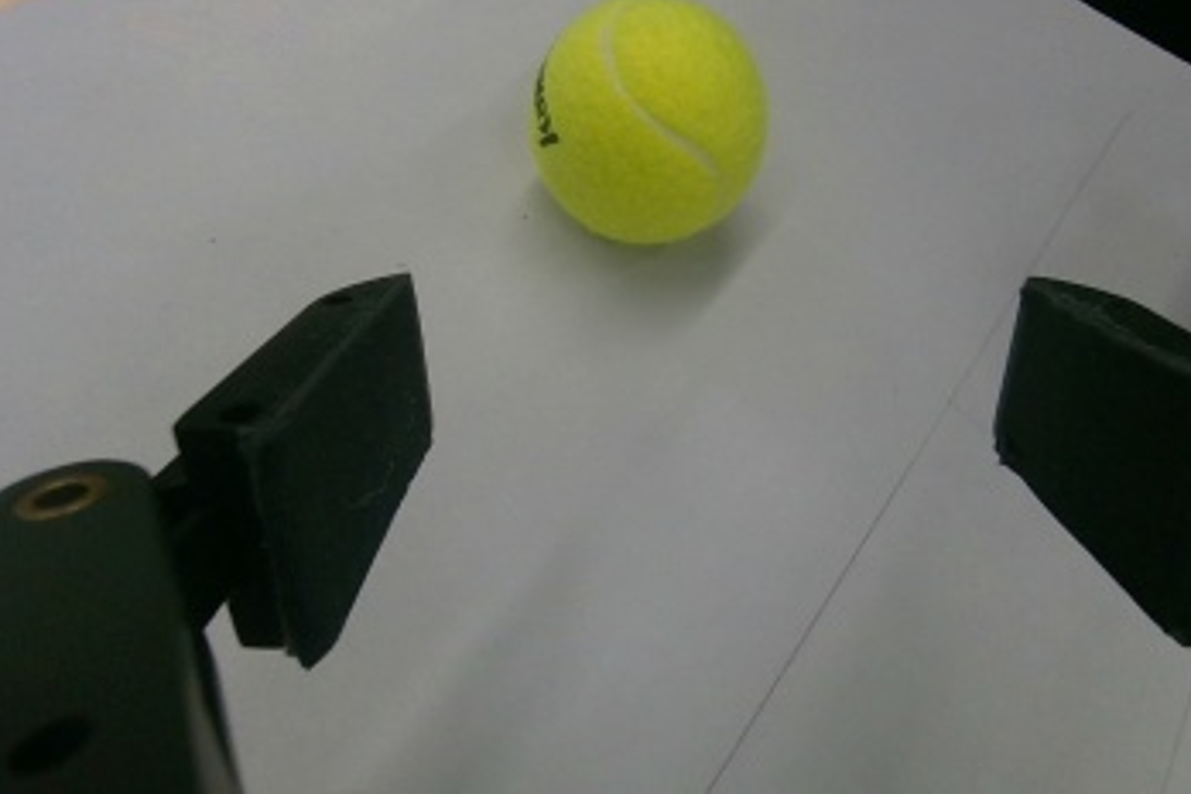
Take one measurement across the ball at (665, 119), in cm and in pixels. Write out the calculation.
Physical span ≈ 6.3 cm
Endpoints: (532, 119), (768, 119)
Span in pixels = 768 - 532 = 236 px
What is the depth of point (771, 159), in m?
0.261
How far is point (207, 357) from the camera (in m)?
0.187
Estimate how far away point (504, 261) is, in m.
0.218
